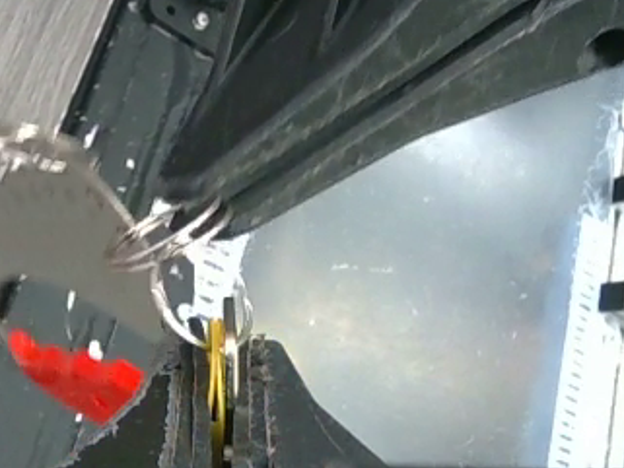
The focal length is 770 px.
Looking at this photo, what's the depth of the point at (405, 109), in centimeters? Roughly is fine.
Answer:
13 centimeters.
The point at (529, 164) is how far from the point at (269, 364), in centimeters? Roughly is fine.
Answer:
62 centimeters.
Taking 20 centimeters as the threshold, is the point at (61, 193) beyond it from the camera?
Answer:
No.
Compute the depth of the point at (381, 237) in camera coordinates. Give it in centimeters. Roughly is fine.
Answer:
57 centimeters.
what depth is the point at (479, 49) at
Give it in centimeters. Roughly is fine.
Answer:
13 centimeters.
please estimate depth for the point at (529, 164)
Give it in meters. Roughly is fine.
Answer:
0.70 meters.
